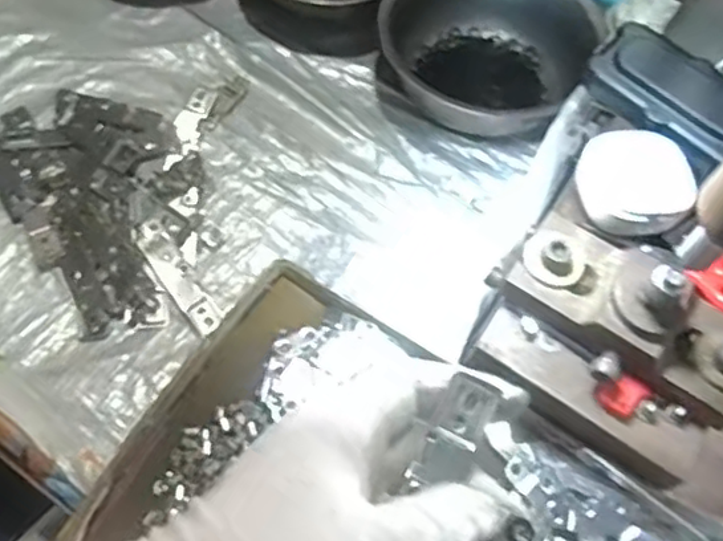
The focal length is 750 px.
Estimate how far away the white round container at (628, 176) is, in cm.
40.4
